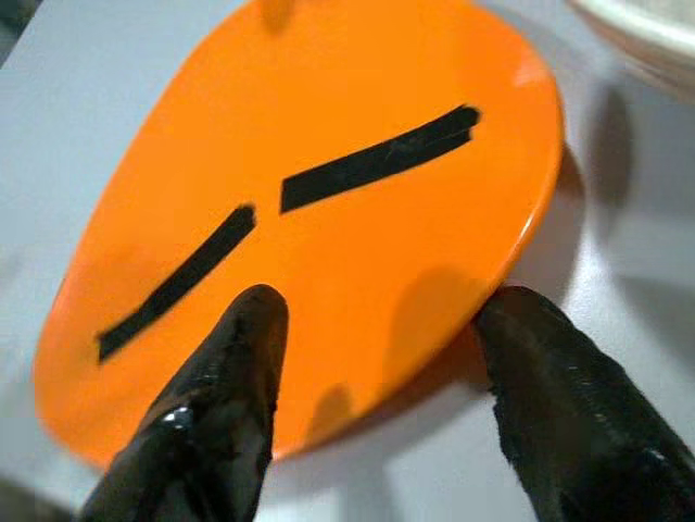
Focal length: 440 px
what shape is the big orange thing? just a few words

a rounded oval

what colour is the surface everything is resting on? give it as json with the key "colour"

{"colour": "light grey"}

Can you measure the surface at (x=212, y=412) to the spot at pixel (x=359, y=250)? Answer in a sentence.

The distance of the surface at (x=212, y=412) from the spot at pixel (x=359, y=250) is about 0.078 m.

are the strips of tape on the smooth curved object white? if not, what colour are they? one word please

black

